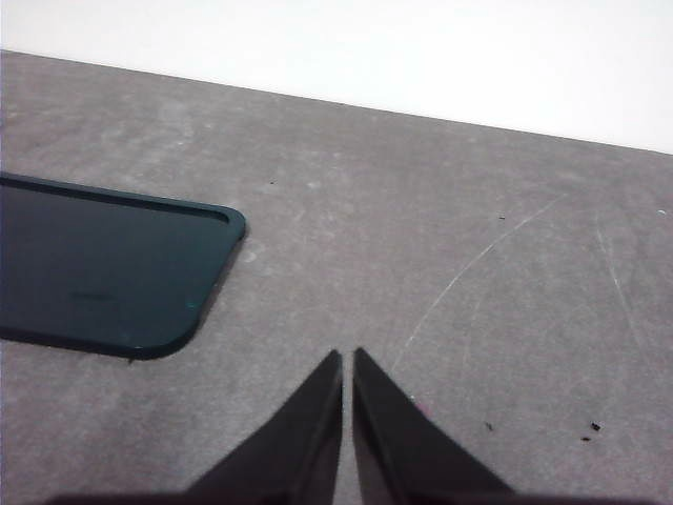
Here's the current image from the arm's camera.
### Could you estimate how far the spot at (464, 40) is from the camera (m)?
The camera is 0.622 m from the spot at (464, 40).

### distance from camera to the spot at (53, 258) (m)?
Looks like 0.315 m.

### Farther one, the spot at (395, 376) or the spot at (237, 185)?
The spot at (237, 185) is the farther one.

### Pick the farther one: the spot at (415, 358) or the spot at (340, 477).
The spot at (415, 358), I'd say.

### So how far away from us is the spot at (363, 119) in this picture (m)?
It's about 0.646 m away.

